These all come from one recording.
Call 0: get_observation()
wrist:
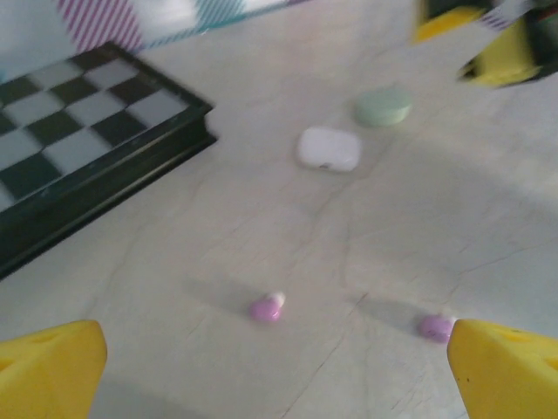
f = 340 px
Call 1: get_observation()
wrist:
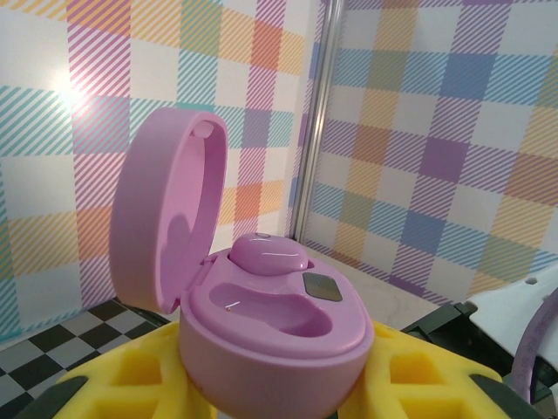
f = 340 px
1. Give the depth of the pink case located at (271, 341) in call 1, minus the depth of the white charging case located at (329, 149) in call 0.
-26.6cm
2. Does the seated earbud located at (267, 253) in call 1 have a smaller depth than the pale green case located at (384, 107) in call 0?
yes
